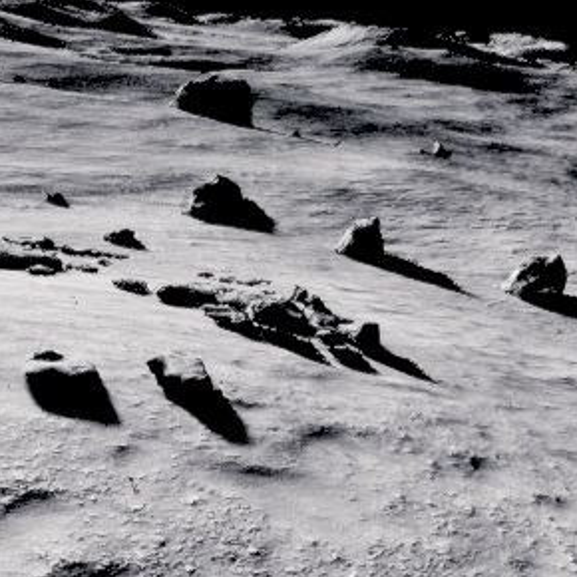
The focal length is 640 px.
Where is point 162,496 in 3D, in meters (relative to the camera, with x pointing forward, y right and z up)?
(6.01, -1.18, -1.93)

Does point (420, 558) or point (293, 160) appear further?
point (293, 160)

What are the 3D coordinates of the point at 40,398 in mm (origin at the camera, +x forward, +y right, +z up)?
(7422, -2879, -1272)

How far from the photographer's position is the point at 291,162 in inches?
2464

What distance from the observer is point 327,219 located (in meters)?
42.1

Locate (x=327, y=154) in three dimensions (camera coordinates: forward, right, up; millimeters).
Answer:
(70650, 4343, 15099)

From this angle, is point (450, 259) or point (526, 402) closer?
point (526, 402)

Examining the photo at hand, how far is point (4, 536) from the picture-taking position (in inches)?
194

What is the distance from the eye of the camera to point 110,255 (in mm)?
23358

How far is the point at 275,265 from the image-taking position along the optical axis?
27.7m

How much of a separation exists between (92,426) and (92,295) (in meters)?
7.30

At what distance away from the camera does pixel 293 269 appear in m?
27.3

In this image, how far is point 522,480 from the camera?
8.62 meters

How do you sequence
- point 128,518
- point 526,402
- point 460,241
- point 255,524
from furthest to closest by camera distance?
point 460,241
point 526,402
point 255,524
point 128,518

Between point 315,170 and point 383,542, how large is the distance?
54.6 meters

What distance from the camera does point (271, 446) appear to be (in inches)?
302

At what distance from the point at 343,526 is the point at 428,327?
1418 centimetres

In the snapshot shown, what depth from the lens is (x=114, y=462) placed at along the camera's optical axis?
6407mm

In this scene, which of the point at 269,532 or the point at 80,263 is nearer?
the point at 269,532

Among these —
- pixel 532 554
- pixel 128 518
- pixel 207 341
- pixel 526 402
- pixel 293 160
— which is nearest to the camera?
pixel 128 518

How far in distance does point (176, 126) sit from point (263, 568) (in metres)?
76.7

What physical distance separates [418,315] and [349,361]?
969 centimetres

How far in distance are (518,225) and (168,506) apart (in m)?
43.9
